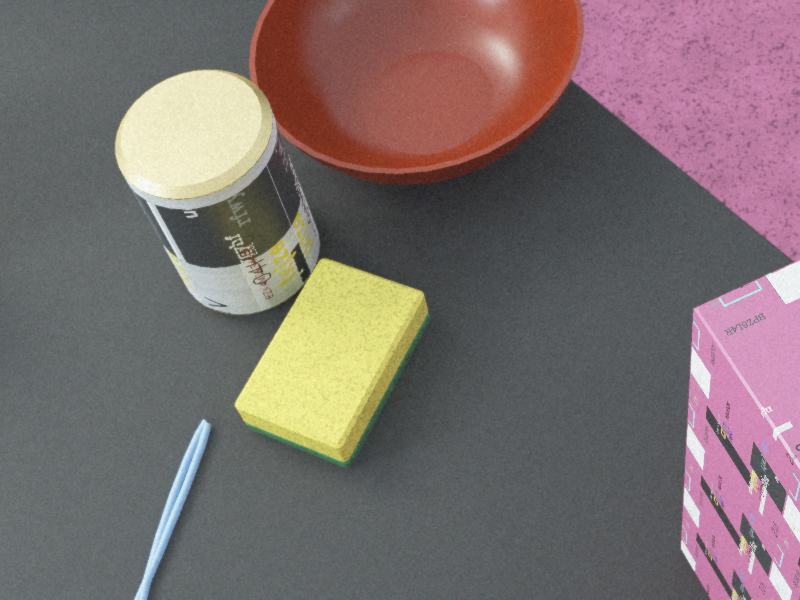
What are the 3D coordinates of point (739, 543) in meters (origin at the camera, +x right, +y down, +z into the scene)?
(0.121, 0.087, 0.475)

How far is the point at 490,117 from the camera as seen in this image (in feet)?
2.338

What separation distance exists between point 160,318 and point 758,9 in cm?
138.5

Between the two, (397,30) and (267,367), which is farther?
(397,30)

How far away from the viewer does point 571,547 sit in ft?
1.924

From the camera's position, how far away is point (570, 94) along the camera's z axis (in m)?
0.717

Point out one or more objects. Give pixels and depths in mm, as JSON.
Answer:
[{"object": "bowl", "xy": [413, 80], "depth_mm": 735}]

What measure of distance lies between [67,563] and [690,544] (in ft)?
0.937

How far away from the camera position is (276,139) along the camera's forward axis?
0.607 meters

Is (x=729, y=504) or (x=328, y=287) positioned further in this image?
(x=328, y=287)

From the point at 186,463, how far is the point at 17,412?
0.099 m

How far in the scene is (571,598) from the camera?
57.5cm

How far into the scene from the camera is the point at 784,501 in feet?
1.314

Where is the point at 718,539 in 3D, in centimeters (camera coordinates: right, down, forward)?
(12.1, 9.1, 50.3)

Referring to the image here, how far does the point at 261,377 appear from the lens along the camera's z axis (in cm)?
62.8

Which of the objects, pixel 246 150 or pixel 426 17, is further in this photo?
pixel 426 17

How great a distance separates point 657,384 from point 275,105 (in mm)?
242

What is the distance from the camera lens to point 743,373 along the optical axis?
0.390 meters
